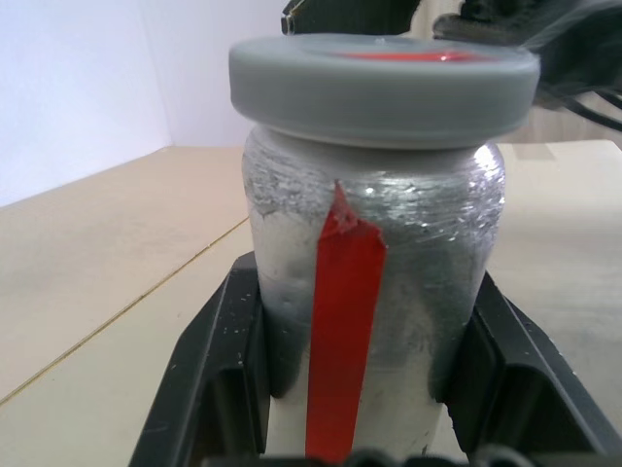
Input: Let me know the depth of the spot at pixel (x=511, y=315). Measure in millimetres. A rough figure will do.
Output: around 67 millimeters
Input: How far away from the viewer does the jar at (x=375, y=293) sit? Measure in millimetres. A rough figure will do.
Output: around 57 millimeters
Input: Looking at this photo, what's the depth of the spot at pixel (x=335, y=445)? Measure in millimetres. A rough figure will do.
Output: around 71 millimeters
